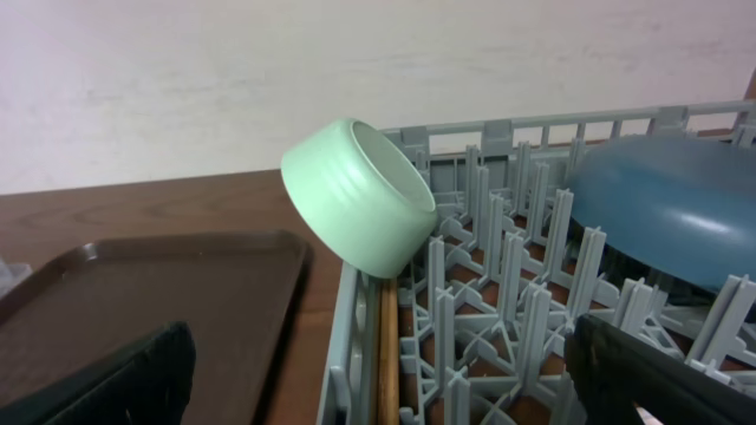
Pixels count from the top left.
Is the large blue bowl seen at 663,188 less than 100 mm from where the fingers end? Write 1 for yes and 0 for no. 0
